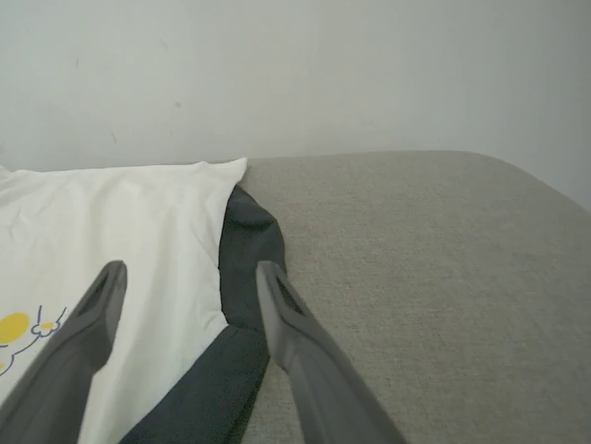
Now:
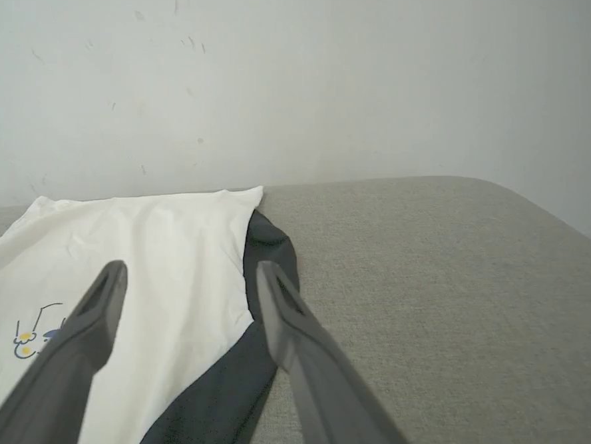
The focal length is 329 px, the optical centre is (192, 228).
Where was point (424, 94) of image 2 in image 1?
[427, 57]
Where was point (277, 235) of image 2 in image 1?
[261, 216]
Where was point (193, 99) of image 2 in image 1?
[168, 55]
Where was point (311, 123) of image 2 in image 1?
[301, 86]
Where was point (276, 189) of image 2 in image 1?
[262, 162]
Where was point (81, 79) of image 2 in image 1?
[37, 29]
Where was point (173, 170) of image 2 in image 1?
[147, 138]
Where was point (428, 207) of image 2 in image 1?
[433, 184]
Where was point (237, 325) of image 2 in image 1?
[207, 330]
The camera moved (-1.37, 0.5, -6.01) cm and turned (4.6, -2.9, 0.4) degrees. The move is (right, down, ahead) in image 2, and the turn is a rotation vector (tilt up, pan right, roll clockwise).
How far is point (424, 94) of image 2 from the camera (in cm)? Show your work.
In image 1: (427, 57)
Lens distortion: too large to triangulate
Depth ~ 53.8 cm
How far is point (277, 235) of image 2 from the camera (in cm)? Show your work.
In image 1: (261, 216)
Lens distortion: small
Corrected for the turn = (261, 216) rotated by (-4.6, 2.9, -0.4) degrees = (279, 242)
Disparity in y = 242 - 235 = 7 px, too small to triangulate
Depth ~ 31.6 cm
